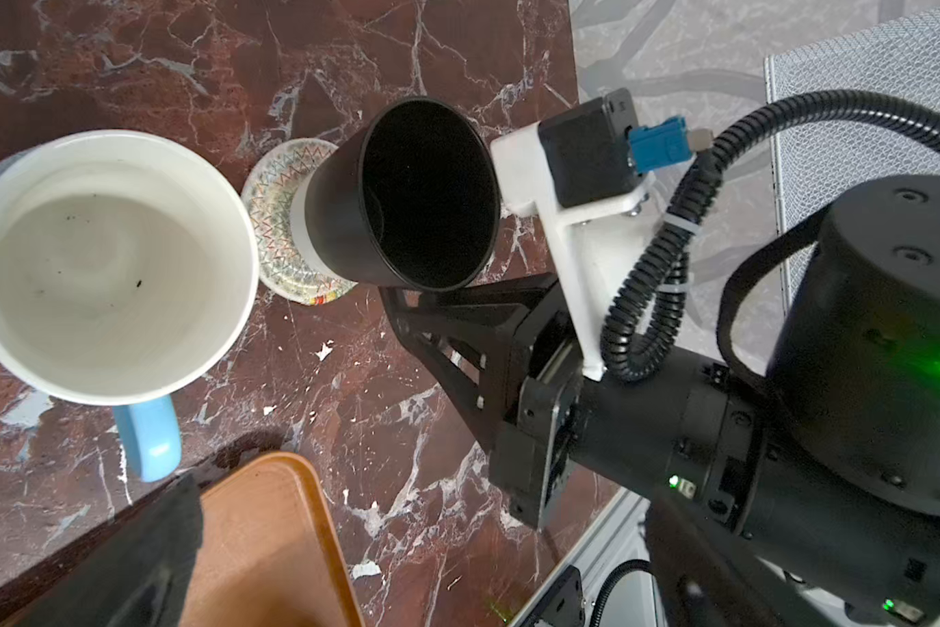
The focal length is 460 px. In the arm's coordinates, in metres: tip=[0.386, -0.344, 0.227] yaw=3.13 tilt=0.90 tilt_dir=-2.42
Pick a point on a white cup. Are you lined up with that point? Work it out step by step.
White cup: pixel (107, 264)
Where the gripper would land, going straight down: (147, 379)
Offset right in the image ~ -0.022 m
Offset up in the image ~ 0.057 m
Image right, in the arm's axes = (cos(yaw), sin(yaw)) = (cos(3.13), sin(3.13)) = (-1.000, 0.012)
Image up, in the arm's axes = (-sin(yaw), cos(yaw)) = (-0.012, -1.000)
Move = offset right * image right + offset up * image up = -0.022 * (-1.000, 0.012) + 0.057 * (-0.012, -1.000) = (0.021, -0.057) m
Goal = tip + move = (0.386, -0.344) + (0.021, -0.057) = (0.407, -0.401) m
Length of the move = sqrt(0.021**2 + (-0.057)**2) = 0.061 m
Lined up (within 0.02 m)? 0.061 >= 0.02, so no
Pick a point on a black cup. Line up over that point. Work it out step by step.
Black cup: pixel (431, 222)
Where the gripper would land, going straight down: (147, 379)
Offset right in the image ~ 0.136 m
Offset up in the image ~ 0.085 m
Image right, in the arm's axes = (cos(yaw), sin(yaw)) = (cos(3.13), sin(3.13)) = (-1.000, 0.012)
Image up, in the arm's axes = (-sin(yaw), cos(yaw)) = (-0.012, -1.000)
Move = offset right * image right + offset up * image up = 0.136 * (-1.000, 0.012) + 0.085 * (-0.012, -1.000) = (-0.137, -0.083) m
Goal = tip + move = (0.386, -0.344) + (-0.137, -0.083) = (0.249, -0.427) m
Length of the move = sqrt((-0.137)**2 + (-0.083)**2) = 0.160 m
Lined up already (within 0.02 m)? 0.160 >= 0.02, so no
